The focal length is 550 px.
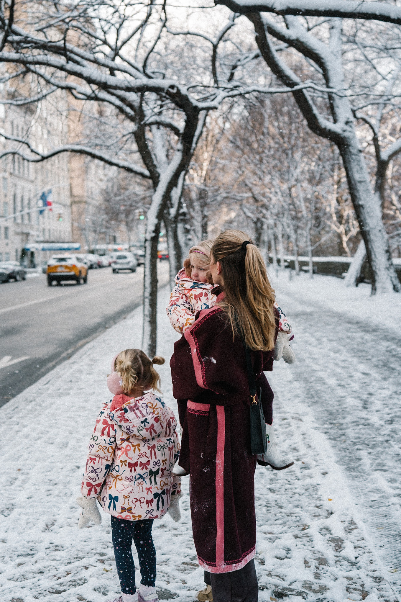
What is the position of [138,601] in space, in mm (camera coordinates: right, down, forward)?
(-302, 1454, 2654)

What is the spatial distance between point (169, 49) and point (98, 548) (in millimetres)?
14420

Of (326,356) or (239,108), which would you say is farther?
(239,108)

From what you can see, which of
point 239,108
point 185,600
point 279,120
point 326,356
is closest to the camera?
point 185,600

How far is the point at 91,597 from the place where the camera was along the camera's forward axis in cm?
275

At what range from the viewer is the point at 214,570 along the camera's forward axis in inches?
86.0

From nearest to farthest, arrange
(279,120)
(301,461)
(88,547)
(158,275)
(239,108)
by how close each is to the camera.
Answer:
(88,547) → (301,461) → (239,108) → (279,120) → (158,275)

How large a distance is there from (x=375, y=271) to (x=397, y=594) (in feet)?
45.6

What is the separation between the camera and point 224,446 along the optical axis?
85.7 inches

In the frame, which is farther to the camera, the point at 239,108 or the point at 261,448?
the point at 239,108

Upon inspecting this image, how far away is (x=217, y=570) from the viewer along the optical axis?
2.18 metres

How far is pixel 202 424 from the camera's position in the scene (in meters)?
2.20

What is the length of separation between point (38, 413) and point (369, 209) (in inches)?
477

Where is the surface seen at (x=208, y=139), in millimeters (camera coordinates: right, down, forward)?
(374, -7199, 24422)

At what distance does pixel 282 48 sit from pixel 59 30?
8.59 m

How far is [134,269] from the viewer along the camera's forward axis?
1832 inches

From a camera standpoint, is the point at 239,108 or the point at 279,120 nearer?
the point at 239,108

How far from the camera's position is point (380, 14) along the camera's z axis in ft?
24.2

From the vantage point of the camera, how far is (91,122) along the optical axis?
1773 cm

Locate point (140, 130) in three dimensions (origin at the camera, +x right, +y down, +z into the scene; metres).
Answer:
(-0.96, -2.72, 8.78)

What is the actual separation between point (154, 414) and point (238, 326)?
2.07 ft

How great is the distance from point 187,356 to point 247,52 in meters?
12.9

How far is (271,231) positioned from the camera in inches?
1507
